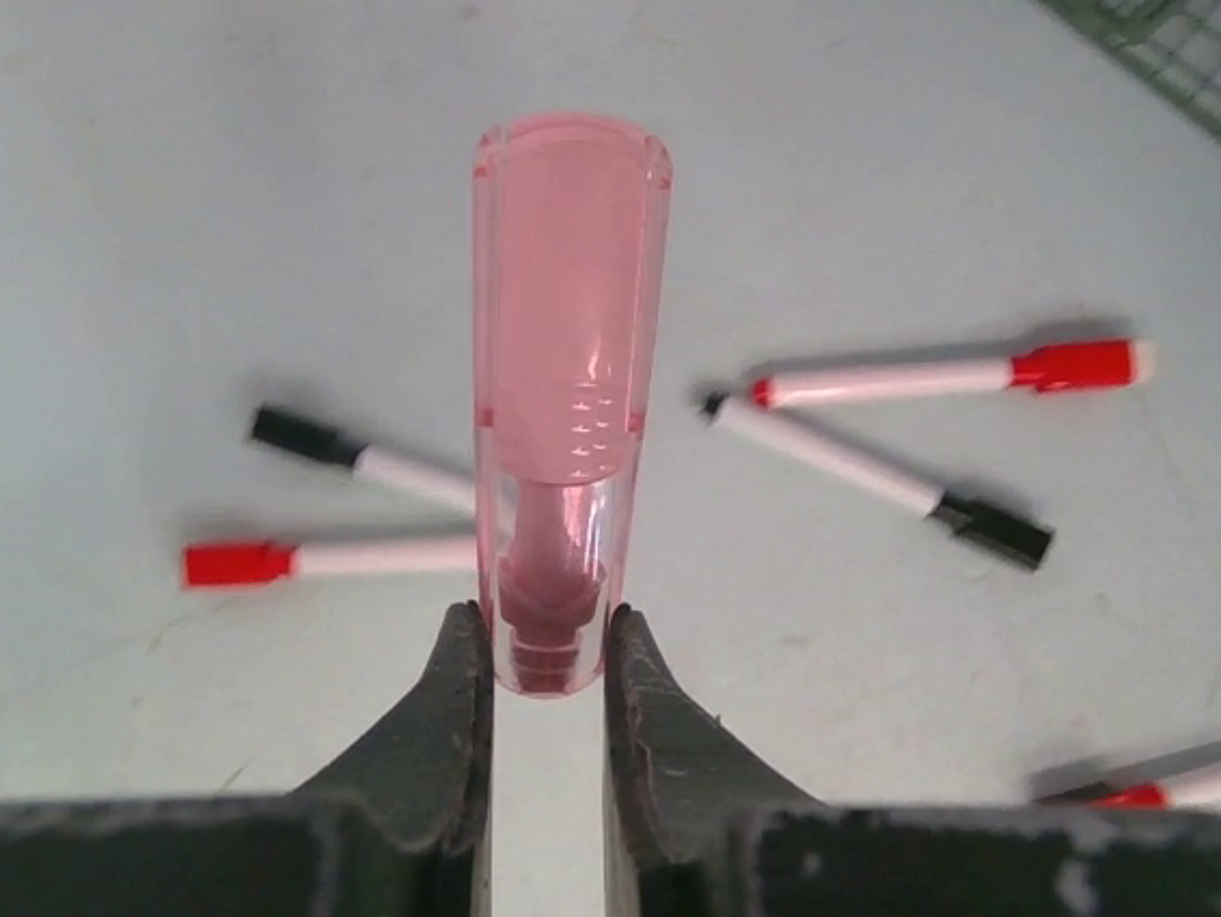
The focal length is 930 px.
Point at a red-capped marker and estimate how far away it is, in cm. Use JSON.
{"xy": [1114, 361], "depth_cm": 25.5}
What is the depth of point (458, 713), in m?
0.10
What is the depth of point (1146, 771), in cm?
26.5
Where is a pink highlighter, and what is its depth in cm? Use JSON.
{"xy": [574, 173], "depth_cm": 11.0}
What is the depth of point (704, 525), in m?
0.27
